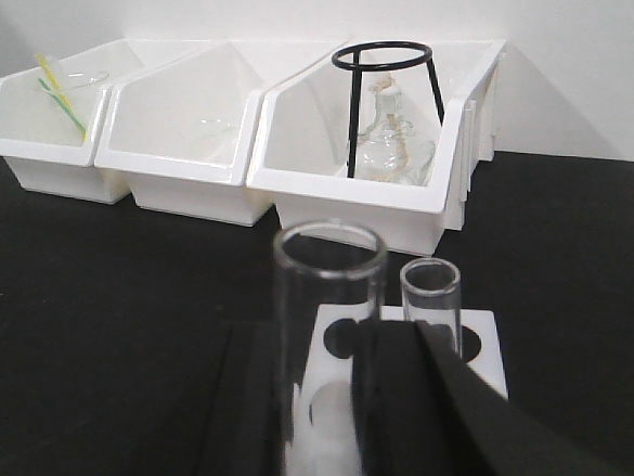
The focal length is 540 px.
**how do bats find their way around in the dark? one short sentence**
Most bats use echolocation, making calls and listening for the echoes.

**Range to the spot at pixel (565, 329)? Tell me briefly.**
The spot at pixel (565, 329) sits 12.9 inches from the camera.

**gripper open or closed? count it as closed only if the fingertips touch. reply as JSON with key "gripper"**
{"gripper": "open"}

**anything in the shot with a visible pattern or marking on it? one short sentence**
Yes, the white block by the clear tubes has dark round spots on it.

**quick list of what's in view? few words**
white bins, black ring stand, glass flask, two clear tubes, white block

